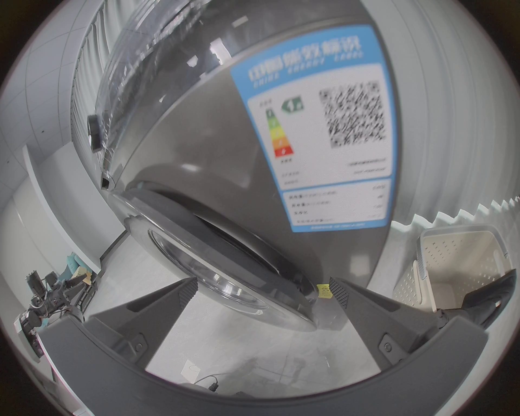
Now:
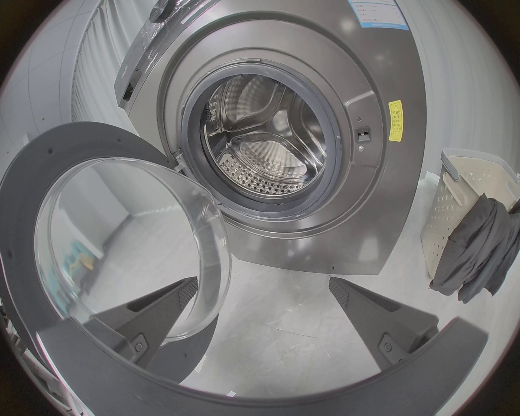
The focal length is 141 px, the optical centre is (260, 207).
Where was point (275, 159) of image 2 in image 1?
hidden
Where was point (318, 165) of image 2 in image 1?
hidden
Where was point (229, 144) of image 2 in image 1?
hidden
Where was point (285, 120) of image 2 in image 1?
hidden
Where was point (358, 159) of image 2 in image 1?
hidden
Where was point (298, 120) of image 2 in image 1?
hidden
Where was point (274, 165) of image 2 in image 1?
hidden
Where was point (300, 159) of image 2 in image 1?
hidden
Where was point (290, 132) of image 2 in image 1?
hidden
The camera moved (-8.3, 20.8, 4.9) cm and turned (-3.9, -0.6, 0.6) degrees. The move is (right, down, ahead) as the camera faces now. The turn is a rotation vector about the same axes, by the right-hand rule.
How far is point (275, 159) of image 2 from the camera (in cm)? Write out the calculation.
Same point in image 1: hidden, so can't triangulate
Depth by eye ≈ 53.9 cm
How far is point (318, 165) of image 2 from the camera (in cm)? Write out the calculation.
Same point in image 1: hidden, so can't triangulate
Depth by eye ≈ 49.7 cm
